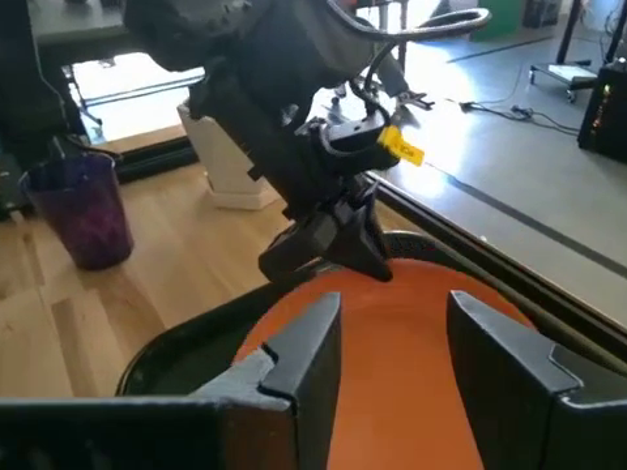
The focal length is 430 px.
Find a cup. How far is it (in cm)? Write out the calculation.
Location: (82, 219)
Edge pixels: (63, 158), (90, 269)
Span in the image = √((90 - 63)² + (269 - 158)²) = 114 px
Real span ≈ 13.0 cm
Depth = focal length · real span / span in the image = 430 · 13.0 / 114 = 49.0 cm
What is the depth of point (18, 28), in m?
0.452
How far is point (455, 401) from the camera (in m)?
0.336
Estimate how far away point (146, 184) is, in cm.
64.9
